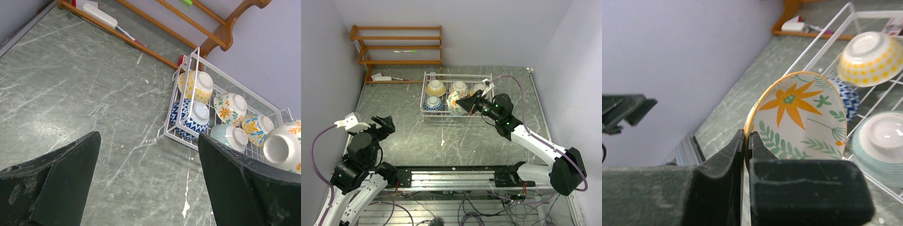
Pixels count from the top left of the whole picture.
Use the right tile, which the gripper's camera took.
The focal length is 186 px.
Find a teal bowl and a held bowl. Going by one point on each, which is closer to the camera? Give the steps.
Teal bowl: pixel (882, 146), depth ≈ 23.4 cm
Held bowl: pixel (805, 118), depth ≈ 19.1 cm
Comparison: 19.1 < 23.4
Closer: held bowl
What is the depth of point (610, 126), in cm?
31.4
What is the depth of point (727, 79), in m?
0.768
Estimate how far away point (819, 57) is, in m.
0.390
